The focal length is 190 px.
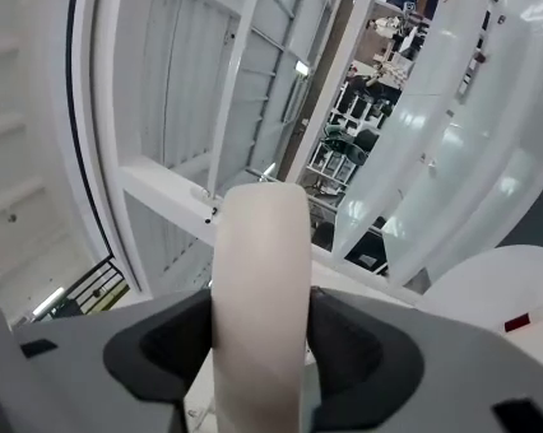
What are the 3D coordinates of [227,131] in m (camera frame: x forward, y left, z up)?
(0.902, 0.223, 0.432)

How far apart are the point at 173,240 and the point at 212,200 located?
90.01 inches

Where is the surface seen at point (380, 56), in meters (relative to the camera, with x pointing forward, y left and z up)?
(3.746, -3.010, 4.159)

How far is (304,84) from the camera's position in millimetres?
4495

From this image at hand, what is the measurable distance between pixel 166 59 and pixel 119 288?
367.1 cm

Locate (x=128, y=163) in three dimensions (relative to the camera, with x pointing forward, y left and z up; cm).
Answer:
(121.6, 110.6, 39.0)

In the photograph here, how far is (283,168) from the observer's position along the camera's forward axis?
6055 mm

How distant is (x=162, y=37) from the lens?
3.428 ft

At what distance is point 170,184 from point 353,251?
1.655 metres

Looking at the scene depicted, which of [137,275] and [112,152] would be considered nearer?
[112,152]

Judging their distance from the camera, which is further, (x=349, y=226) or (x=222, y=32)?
(x=222, y=32)

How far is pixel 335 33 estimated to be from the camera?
3469 millimetres

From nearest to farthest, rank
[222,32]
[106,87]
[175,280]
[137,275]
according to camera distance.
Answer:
[106,87]
[222,32]
[137,275]
[175,280]

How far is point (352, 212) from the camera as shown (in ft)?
3.788

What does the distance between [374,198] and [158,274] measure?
309.0 centimetres

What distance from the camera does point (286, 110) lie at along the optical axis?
4839 mm

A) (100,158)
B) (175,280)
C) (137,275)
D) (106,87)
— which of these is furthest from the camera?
(175,280)

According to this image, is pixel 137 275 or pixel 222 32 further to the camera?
pixel 137 275

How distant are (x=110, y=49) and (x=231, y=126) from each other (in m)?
0.910

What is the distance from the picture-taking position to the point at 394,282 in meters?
1.075

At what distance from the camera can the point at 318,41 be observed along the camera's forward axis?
146.74 inches

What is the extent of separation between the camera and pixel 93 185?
1.284 meters

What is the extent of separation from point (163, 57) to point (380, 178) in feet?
6.307
